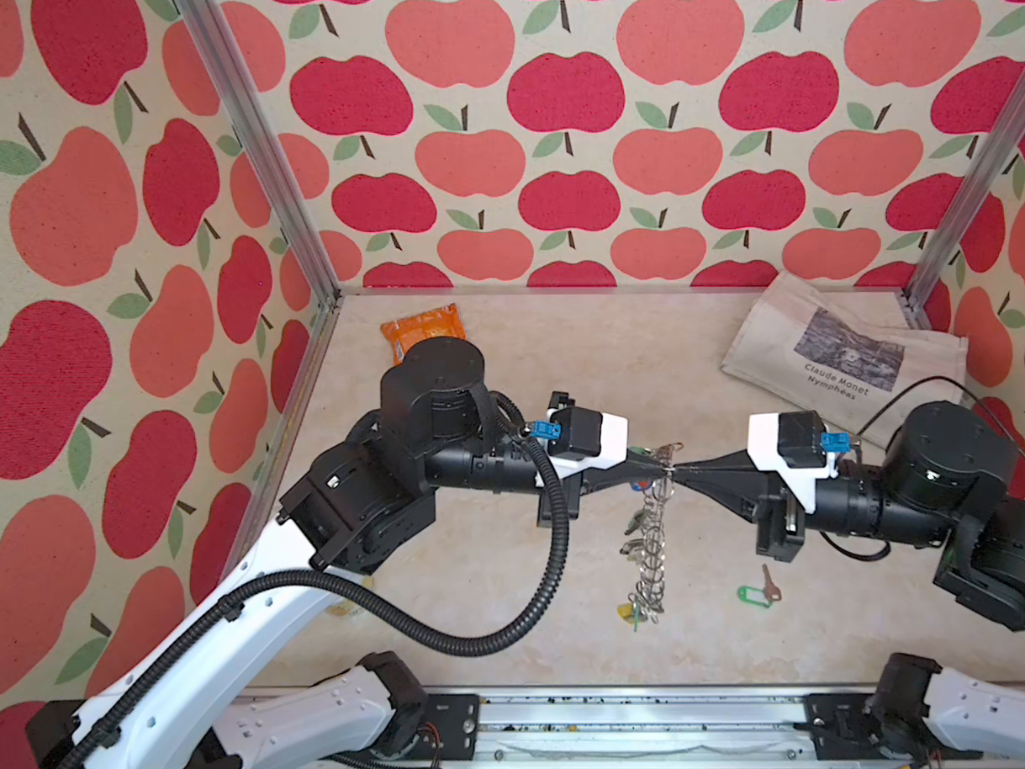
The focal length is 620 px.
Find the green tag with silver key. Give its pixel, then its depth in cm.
(764, 596), 85.0 cm
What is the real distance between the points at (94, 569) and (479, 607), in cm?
44.8
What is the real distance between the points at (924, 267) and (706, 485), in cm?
92.6
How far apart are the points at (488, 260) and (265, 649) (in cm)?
90.0
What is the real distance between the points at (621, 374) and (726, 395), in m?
0.189
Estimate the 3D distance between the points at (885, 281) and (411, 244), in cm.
96.5
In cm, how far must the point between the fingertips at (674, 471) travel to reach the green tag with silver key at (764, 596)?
44.7
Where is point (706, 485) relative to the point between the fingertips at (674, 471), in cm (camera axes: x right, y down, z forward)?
2.6, 1.2, -0.1
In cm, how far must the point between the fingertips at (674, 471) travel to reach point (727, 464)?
4.7
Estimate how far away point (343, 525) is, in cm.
41.6
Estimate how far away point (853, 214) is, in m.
1.154
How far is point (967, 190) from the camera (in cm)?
106.7
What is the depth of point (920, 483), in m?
0.413
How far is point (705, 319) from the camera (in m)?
1.202
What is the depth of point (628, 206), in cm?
114.0
